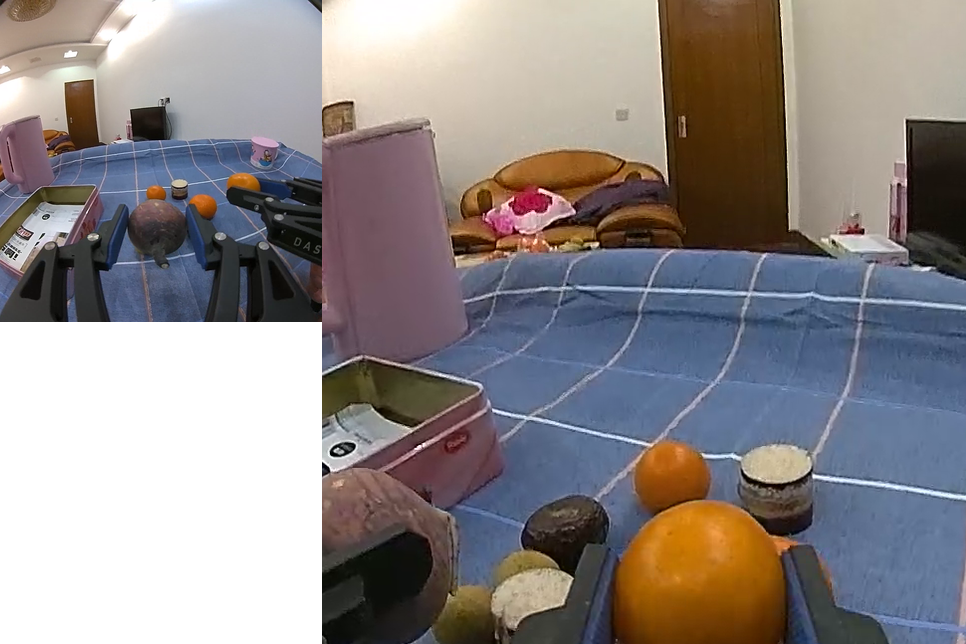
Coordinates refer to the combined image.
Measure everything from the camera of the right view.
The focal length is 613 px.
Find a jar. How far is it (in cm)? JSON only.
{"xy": [777, 487], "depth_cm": 26.2}
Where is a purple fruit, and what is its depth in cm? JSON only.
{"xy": [350, 506], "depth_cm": 13.3}
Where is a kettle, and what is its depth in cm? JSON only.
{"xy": [369, 238], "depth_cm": 46.6}
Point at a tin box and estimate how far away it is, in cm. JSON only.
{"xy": [449, 437], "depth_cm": 29.4}
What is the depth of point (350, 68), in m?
3.602
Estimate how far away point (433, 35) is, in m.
3.608
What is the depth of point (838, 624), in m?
0.092
